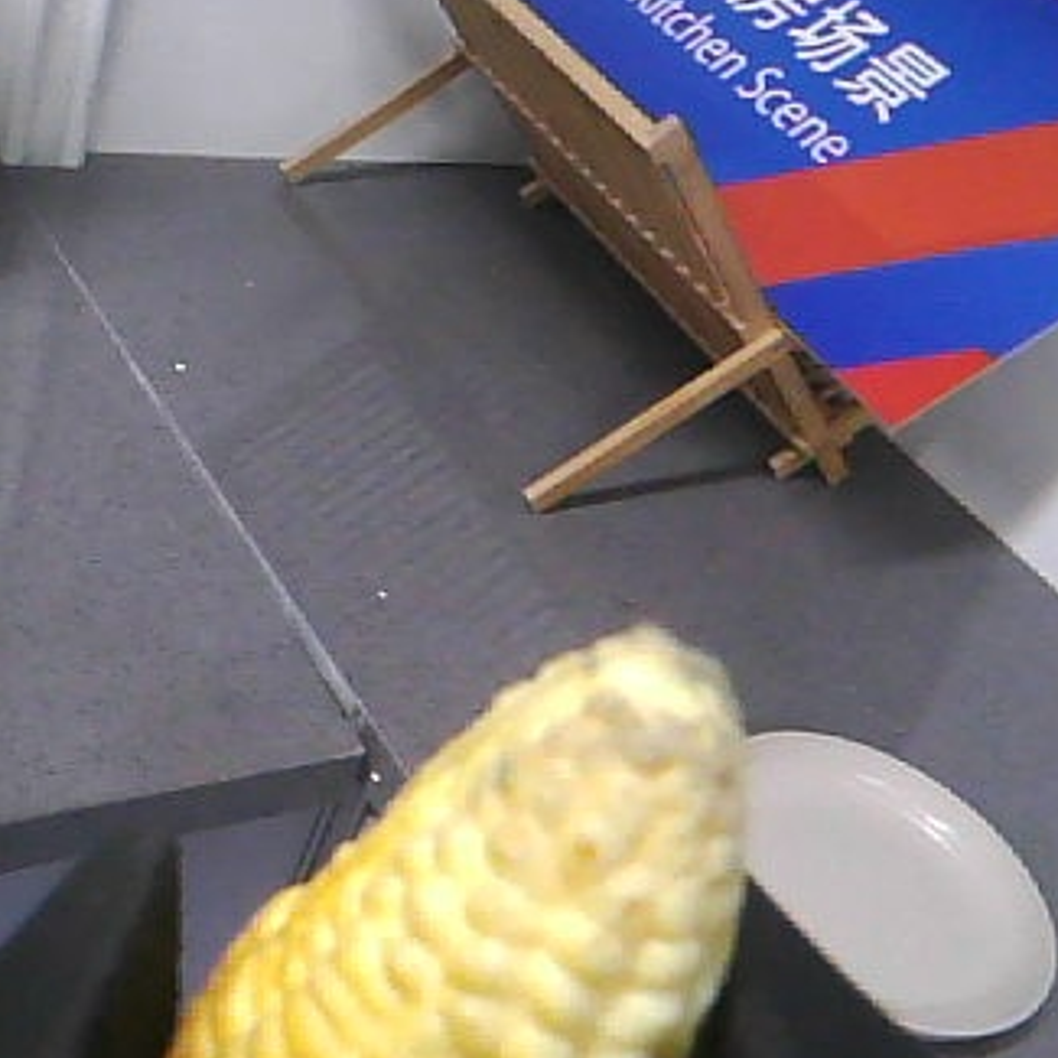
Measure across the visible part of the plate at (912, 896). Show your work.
Actual span ≈ 19.9 cm
Edge pixels: (751, 735), (1035, 1018)
Span in pixels = √((1035 - 751)² + (1018 - 735)²) = 401 px
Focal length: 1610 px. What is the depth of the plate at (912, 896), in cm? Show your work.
Distance = focal length · actual span / span in pixels = 1610 · 19.9 / 401 = 79.9 cm
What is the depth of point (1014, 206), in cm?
101.8
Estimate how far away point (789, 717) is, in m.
0.972
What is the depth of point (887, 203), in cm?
105.6
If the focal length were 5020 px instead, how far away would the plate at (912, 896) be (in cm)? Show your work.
Distance = focal length · actual span / span in pixels = 5020 · 19.9 / 401 = 249.1 cm
